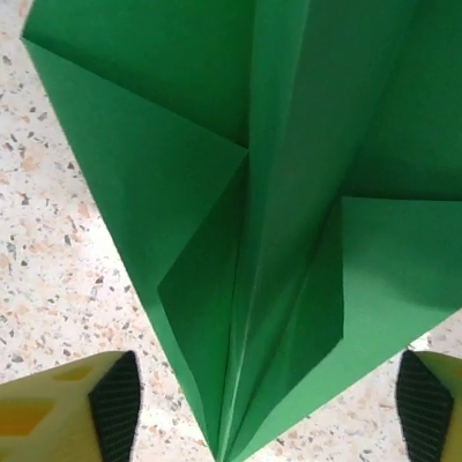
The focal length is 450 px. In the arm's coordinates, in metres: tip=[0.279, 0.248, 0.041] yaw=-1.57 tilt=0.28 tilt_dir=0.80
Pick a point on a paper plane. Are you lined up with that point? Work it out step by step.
Paper plane: at (283, 155)
Spot straight below the gripper: (279, 339)
Error right in the image ≈ 0.005 m
Error up in the image ≈ 0.047 m
Image right, in the arm's axes = (cos(yaw), sin(yaw)) = (cos(-1.57), sin(-1.57)) = (0.001, -1.000)
Image up, in the arm's axes = (-sin(yaw), cos(yaw)) = (1.000, 0.001)
Move = error right * image right + error up * image up = 0.005 * (0.001, -1.000) + 0.047 * (1.000, 0.001) = (0.047, -0.005) m
Target = tip + move = (0.279, 0.248) + (0.047, -0.005) = (0.326, 0.243) m
Distance to move = sqrt(0.047^2 + (-0.005)^2) = 0.047 m
Lined up (within 0.02 m)? 0.047 >= 0.02, so no
